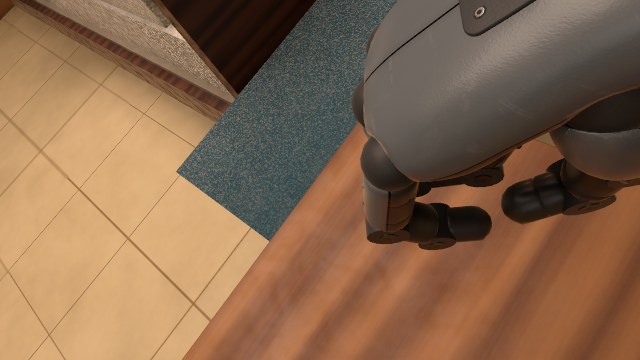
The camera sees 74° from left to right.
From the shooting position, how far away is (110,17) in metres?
1.279

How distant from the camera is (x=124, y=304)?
1456 mm

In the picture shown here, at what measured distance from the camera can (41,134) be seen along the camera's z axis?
2096 mm

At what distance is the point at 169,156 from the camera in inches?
67.24

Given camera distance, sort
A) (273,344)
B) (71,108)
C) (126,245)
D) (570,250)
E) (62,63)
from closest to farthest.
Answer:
(570,250)
(273,344)
(126,245)
(71,108)
(62,63)

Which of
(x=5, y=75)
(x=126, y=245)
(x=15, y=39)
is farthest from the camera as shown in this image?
(x=15, y=39)

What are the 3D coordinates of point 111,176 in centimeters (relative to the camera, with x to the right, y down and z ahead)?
(-86.6, -1.5, 177.5)

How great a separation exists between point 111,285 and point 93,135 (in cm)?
77.7

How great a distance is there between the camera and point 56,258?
1671mm

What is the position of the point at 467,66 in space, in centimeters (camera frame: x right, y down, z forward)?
(3.5, -2.7, 10.0)

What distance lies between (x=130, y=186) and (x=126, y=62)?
0.494 metres

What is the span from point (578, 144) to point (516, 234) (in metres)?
0.249

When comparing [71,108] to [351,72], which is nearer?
[351,72]

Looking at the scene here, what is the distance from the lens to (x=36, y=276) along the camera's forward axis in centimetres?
166.5

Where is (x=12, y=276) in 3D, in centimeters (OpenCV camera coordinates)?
(-123.2, 38.7, 171.2)

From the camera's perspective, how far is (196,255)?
1444 millimetres

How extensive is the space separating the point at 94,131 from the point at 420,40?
6.996 feet

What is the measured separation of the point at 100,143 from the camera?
1901 millimetres

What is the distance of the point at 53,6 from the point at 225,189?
1474mm

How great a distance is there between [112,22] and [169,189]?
0.609 meters

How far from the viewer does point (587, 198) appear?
15.3 centimetres

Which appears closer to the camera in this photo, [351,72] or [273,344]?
[273,344]

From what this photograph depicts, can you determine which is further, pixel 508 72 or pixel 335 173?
pixel 335 173
